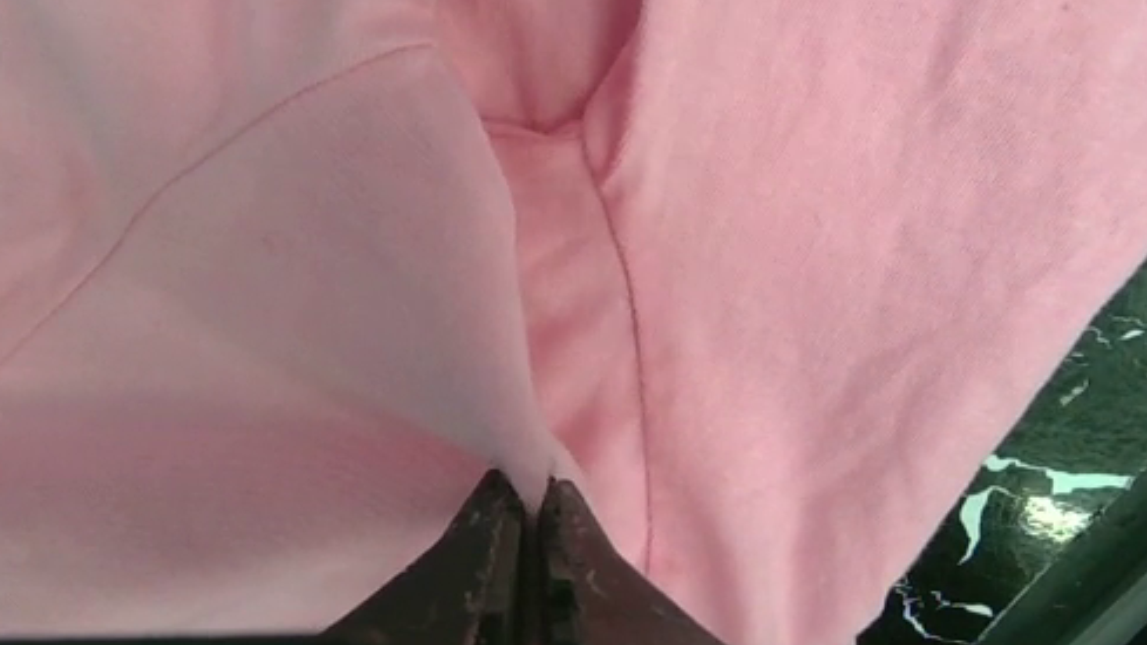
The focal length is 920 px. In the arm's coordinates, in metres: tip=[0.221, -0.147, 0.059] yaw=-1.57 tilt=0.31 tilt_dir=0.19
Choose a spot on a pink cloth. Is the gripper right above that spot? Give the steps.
Pink cloth: at (350, 155)
Spot straight below the gripper: (546, 425)
Gap right in the picture ≈ -0.034 m
Gap up in the picture ≈ 0.045 m
Picture right, in the arm's axes = (cos(yaw), sin(yaw)) = (cos(-1.57), sin(-1.57)) = (0.001, -1.000)
Picture up, in the arm's axes = (-sin(yaw), cos(yaw)) = (1.000, 0.001)
Move = gap right × picture right + gap up × picture up = -0.034 × (0.001, -1.000) + 0.045 × (1.000, 0.001) = (0.045, 0.034) m
New position = tip + move = (0.221, -0.147) + (0.045, 0.034) = (0.266, -0.113) m
Distance to move = √(0.045² + 0.034²) = 0.056 m
Lined up (within 0.02 m)? 0.056 ≥ 0.02, so no
